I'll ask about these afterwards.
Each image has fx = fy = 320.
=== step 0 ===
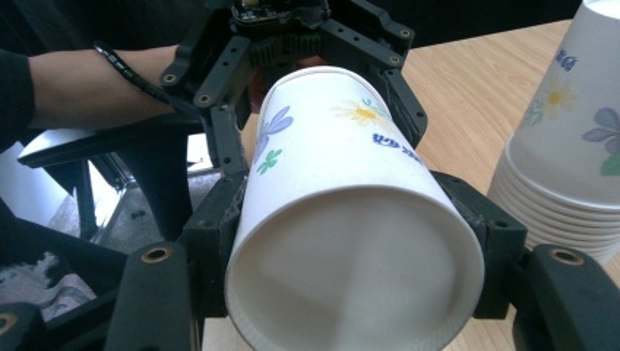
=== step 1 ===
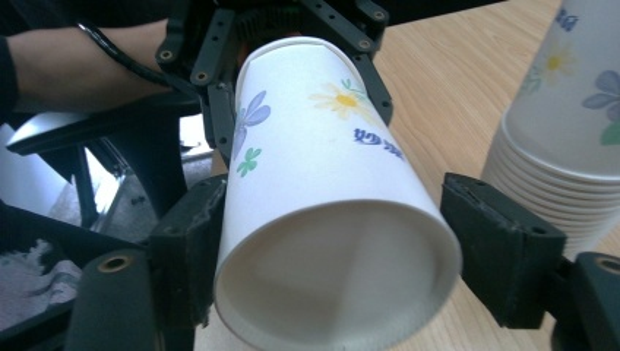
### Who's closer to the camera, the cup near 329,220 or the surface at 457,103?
the cup near 329,220

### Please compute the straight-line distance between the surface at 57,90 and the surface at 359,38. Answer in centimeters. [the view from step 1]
34 cm

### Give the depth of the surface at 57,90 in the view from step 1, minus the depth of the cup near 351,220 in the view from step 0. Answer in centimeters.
26 cm

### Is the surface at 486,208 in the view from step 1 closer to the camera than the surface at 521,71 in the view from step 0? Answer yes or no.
yes

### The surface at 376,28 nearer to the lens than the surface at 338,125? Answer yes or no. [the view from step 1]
no

